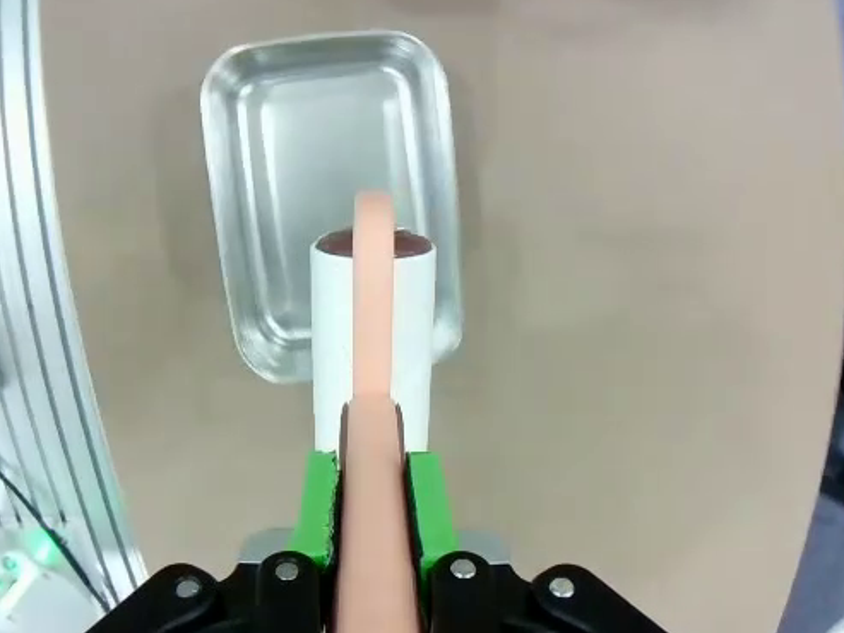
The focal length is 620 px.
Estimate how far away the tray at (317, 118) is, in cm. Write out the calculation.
Actual size: about 12.9 cm
Opposite edges: (214, 220), (455, 189)
Apparent size = sqrt((455 - 214)^2 + (220 - 189)^2) = 243 px
Distance from the camera = focal length * actual size / apparent size = 620 * 12.9 / 243 = 32.9 cm
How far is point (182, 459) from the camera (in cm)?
40.9
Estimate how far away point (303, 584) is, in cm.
9.8
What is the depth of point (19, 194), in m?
0.484
